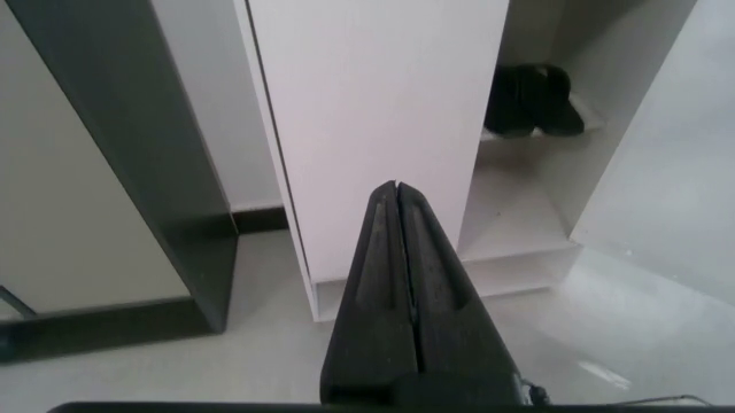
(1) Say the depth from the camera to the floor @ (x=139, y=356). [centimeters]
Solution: 71.4 centimeters
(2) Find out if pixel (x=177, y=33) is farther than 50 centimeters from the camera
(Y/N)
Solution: Y
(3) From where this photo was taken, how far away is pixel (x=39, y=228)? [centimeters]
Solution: 49.5 centimeters
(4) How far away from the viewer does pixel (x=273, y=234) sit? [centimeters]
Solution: 93.9 centimeters
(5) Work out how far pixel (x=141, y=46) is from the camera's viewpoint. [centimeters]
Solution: 54.3 centimeters
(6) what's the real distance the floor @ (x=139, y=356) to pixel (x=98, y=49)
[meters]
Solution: 0.558 meters
